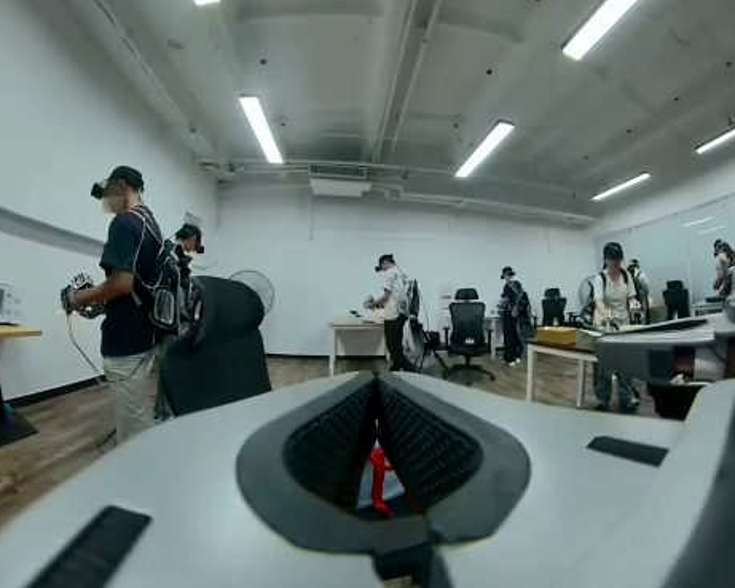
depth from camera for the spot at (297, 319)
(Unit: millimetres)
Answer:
The camera is 4121 mm from the spot at (297, 319).
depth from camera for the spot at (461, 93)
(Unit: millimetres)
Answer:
The camera is 2357 mm from the spot at (461, 93).
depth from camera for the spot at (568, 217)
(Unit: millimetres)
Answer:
The camera is 4317 mm from the spot at (568, 217).
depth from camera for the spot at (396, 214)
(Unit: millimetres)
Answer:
The camera is 4283 mm from the spot at (396, 214).
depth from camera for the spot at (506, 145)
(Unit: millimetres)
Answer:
The camera is 3391 mm from the spot at (506, 145).
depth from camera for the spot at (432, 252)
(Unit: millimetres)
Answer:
The camera is 4346 mm from the spot at (432, 252).
